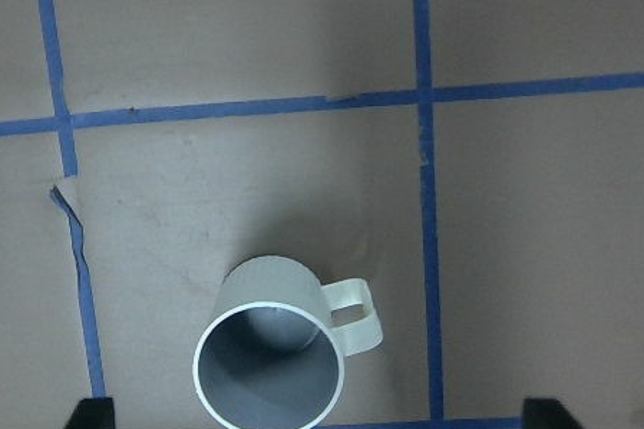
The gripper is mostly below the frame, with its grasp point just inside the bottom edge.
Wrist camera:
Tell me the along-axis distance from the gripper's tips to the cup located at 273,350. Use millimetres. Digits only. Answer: 295
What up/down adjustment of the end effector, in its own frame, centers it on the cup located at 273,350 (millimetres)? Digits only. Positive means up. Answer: -99
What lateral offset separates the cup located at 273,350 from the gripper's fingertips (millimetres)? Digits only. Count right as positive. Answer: -7
